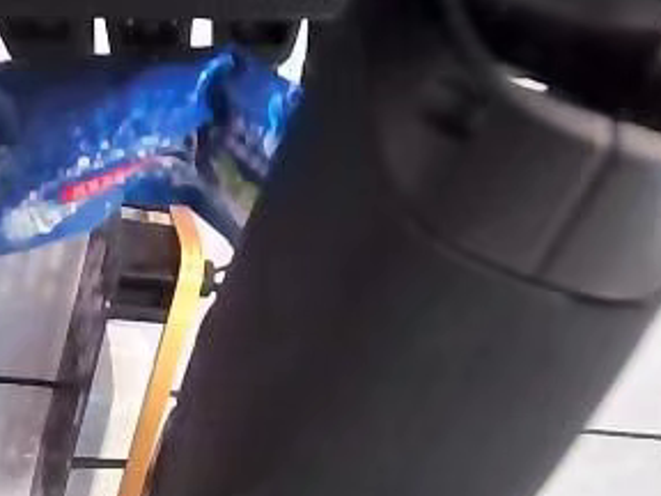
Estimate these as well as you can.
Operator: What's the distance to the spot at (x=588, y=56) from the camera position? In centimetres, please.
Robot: That's 6.0 cm.
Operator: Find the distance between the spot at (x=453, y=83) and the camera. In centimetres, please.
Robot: Maybe 5.5 cm.
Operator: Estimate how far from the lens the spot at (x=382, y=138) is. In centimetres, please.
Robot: Approximately 5.9 cm.
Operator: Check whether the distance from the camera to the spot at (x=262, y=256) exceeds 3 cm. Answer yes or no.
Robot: Yes
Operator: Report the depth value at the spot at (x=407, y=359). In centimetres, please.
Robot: 6.6 cm from the camera.
